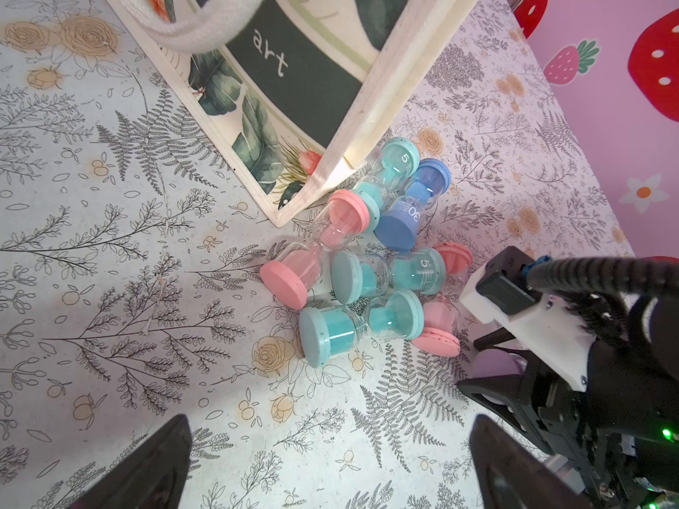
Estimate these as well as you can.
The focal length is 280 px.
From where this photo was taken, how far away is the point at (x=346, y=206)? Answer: 0.253 meters
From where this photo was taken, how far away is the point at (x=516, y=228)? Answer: 0.398 meters
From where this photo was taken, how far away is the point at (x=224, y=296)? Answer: 0.226 meters
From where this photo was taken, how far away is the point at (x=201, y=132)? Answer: 0.262 meters
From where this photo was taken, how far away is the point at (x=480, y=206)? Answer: 0.382 meters
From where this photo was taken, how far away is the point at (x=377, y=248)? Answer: 0.298 meters
